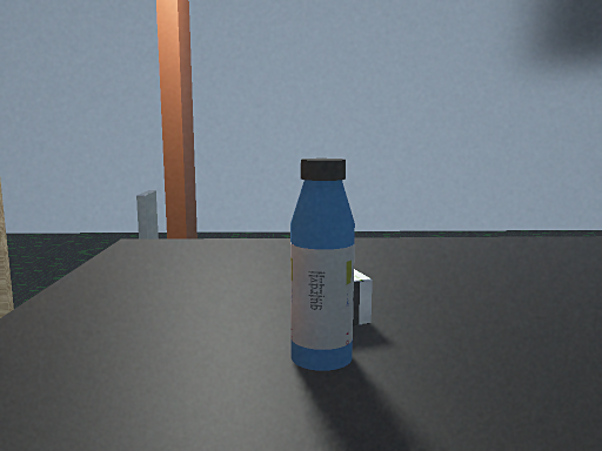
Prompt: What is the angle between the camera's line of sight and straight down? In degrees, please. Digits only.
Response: 80

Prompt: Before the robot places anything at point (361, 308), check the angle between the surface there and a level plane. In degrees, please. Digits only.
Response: 90

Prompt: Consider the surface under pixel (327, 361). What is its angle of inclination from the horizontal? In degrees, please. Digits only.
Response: 90

